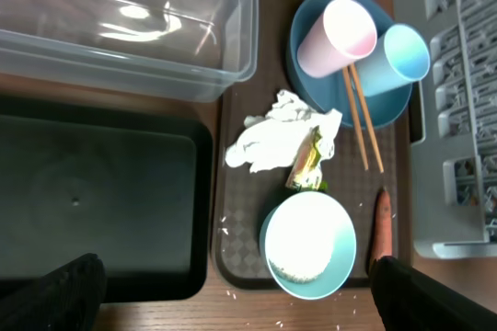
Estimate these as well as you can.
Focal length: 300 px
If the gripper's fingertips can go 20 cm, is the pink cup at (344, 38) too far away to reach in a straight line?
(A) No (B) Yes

B

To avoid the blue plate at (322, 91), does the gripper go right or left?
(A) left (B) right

A

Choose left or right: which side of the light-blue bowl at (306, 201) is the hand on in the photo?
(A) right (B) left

B

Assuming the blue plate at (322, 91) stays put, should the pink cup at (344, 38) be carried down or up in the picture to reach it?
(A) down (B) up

A

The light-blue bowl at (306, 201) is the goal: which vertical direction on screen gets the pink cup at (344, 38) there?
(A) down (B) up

A

